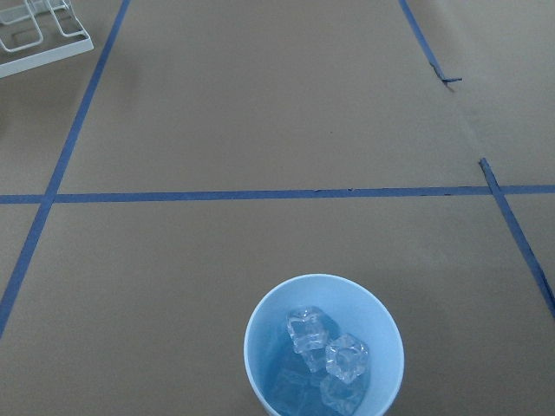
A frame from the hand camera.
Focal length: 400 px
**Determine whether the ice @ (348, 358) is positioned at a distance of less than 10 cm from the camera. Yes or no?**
No.

